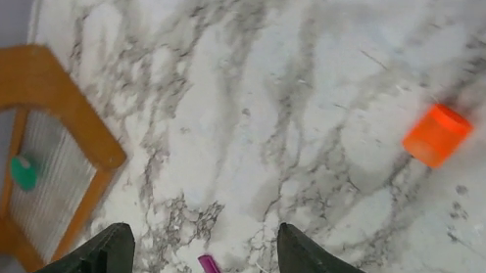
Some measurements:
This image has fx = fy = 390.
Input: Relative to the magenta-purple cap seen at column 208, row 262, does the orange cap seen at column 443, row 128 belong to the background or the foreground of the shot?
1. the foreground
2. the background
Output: 1
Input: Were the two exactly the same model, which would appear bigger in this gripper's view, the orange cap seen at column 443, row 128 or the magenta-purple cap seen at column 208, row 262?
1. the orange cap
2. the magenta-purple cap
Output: 1
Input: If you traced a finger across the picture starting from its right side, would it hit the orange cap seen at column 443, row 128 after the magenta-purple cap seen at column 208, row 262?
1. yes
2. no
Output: 2
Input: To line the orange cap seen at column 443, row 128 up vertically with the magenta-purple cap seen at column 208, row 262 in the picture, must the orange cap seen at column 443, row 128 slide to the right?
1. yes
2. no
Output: 2
